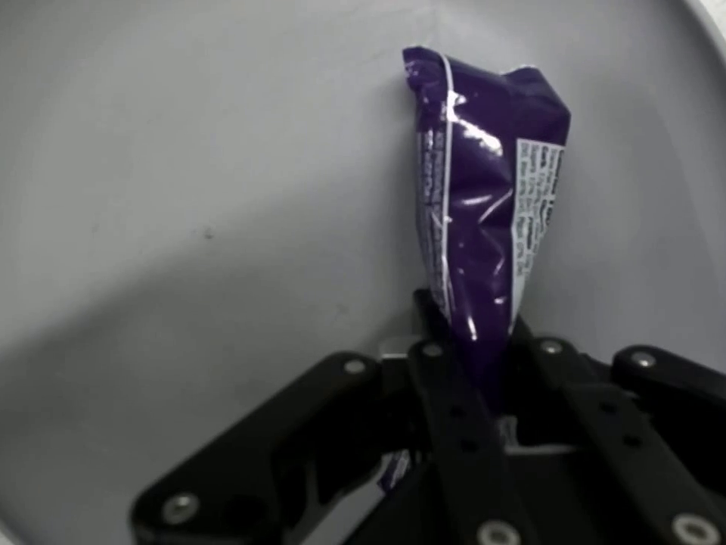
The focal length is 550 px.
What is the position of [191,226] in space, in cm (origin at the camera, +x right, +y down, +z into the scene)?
(-5.3, -1.4, 17.1)

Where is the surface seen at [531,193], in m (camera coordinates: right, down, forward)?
(0.041, -0.019, 0.134)

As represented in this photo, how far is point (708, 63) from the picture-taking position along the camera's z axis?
153 millimetres

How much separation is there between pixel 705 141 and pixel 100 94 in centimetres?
17.3

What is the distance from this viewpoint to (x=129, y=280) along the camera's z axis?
0.176 m

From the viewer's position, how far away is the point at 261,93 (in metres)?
0.159

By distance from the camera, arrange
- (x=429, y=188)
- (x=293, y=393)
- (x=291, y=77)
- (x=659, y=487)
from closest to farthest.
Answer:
(x=659, y=487), (x=293, y=393), (x=429, y=188), (x=291, y=77)

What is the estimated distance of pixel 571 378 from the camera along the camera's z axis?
0.113 m

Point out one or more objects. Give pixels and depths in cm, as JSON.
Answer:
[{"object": "purple-wrapped bar", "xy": [479, 181], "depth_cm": 13.2}]

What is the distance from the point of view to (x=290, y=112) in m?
0.160

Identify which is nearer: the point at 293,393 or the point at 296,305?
the point at 293,393

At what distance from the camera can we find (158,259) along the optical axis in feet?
0.571

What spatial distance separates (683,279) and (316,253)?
0.366 feet

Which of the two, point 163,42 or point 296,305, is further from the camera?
point 296,305

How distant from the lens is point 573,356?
4.81 inches

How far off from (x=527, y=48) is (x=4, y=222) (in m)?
0.163

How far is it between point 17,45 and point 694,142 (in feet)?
0.642

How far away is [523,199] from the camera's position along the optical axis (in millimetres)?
134
